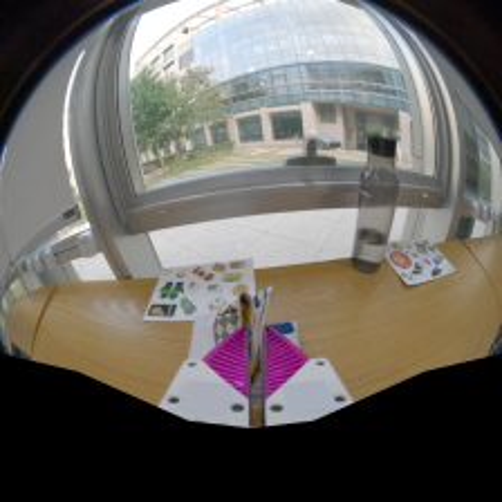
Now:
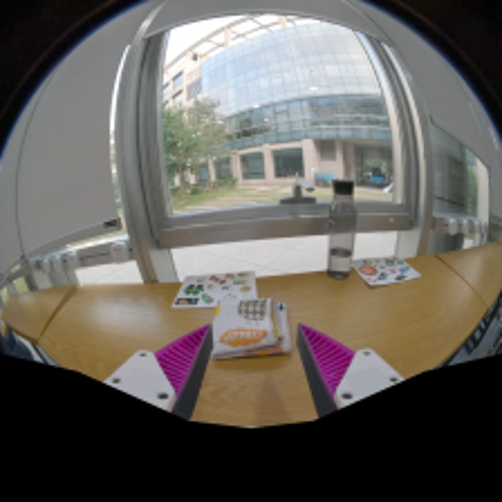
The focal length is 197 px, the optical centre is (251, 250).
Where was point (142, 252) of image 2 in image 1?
[107, 242]
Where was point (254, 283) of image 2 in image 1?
[252, 279]
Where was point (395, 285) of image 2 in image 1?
[432, 284]
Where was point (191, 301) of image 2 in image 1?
[167, 310]
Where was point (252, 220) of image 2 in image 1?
[246, 189]
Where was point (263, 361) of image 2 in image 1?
hidden
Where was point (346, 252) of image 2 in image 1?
[379, 236]
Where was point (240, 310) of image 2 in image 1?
hidden
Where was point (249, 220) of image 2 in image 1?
[243, 190]
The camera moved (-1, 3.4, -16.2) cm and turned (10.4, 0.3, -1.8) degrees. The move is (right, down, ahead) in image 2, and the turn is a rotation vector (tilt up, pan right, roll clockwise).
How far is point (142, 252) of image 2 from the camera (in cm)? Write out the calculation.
Same point in image 1: (107, 242)
Lens distortion: too large to triangulate
Depth ≈ 52.8 cm
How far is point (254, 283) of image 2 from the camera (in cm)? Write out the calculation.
Same point in image 1: (252, 279)
Lens distortion: small
Corrected for the turn = (252, 279) rotated by (-10.4, -0.3, 1.8) degrees = (249, 317)
Shift in y = 317 - 283 = 34 px
Pixels from centre = 317 - 250 = 67 px
Depth = (focal length * move down - pixels from centre * move ahead) / shift = (197 * 3.4 - 67 * (-16.2)) / 34 = (669.8 - (-1085.4)) / 34 = 1755.2 / 34 = 51.6 cm
